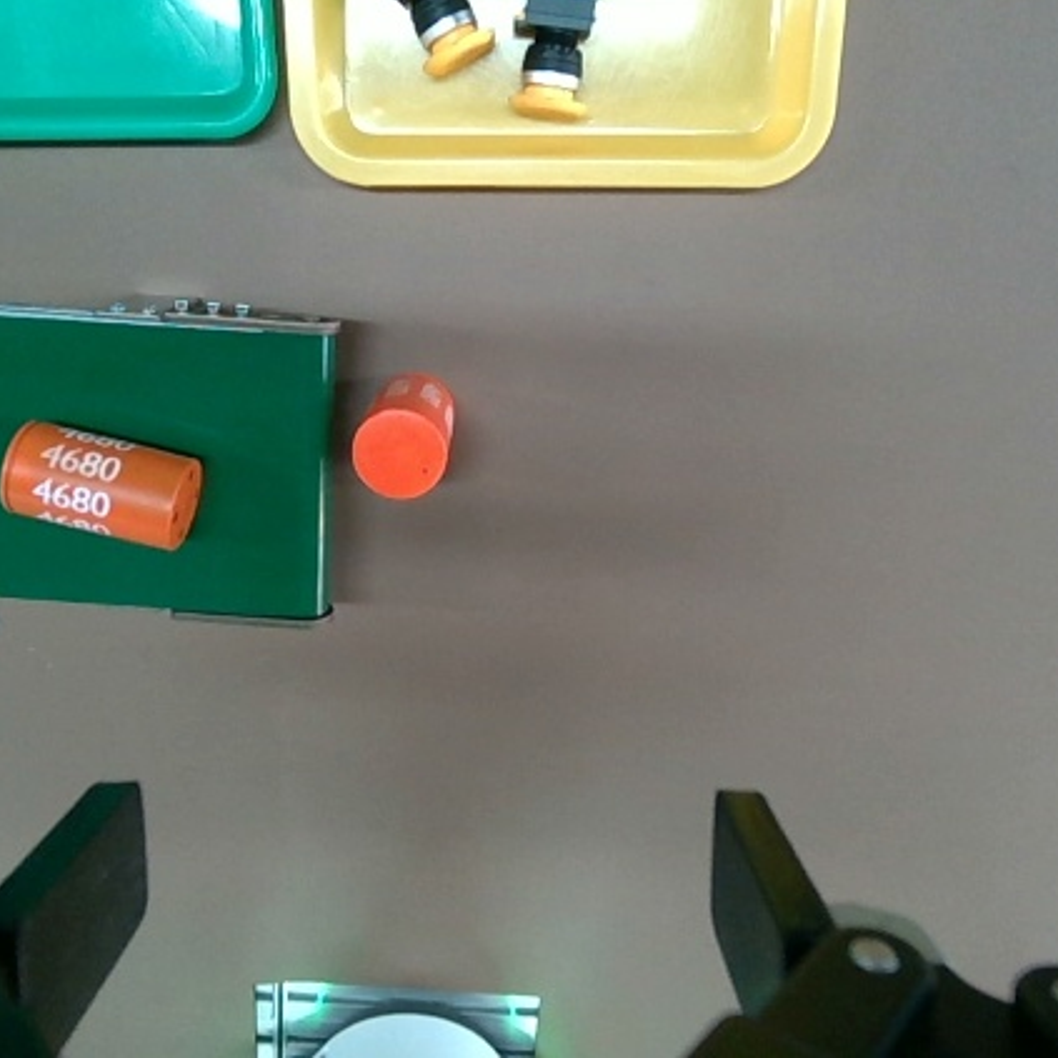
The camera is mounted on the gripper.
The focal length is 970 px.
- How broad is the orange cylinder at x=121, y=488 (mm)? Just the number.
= 46
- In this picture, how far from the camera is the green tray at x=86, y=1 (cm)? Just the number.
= 47.8
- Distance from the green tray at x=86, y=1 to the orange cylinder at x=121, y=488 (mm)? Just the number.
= 245
